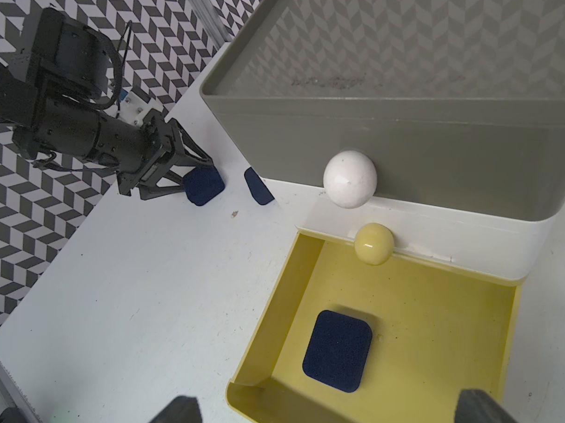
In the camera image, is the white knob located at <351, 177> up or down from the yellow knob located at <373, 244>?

Up.

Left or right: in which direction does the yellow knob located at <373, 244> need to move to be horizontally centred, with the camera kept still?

Left.

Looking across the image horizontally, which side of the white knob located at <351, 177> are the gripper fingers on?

Left.

